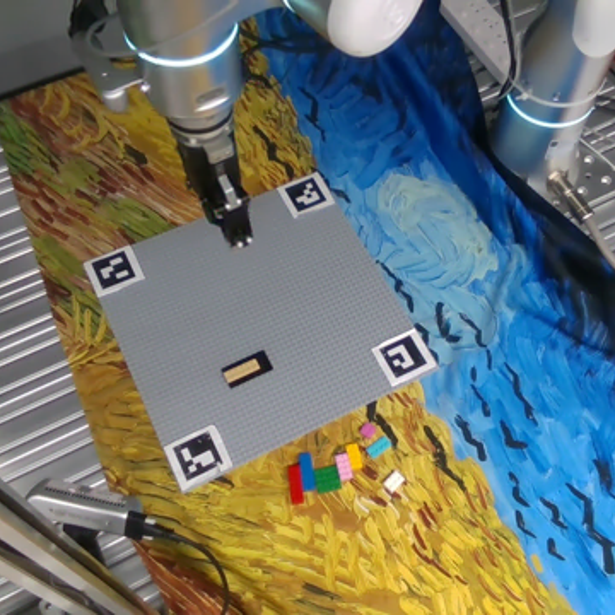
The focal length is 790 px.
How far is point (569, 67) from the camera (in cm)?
98.9
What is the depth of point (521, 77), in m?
1.05
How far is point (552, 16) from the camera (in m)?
0.95
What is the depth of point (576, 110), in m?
1.06
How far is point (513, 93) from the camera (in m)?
1.09
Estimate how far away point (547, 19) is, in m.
0.96
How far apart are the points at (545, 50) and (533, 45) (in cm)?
2.2
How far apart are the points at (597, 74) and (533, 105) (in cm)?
9.1
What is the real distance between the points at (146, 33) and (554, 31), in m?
0.53
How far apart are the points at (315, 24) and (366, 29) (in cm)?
4.8
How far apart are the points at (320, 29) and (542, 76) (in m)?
0.46
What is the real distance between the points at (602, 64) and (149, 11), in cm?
60.7
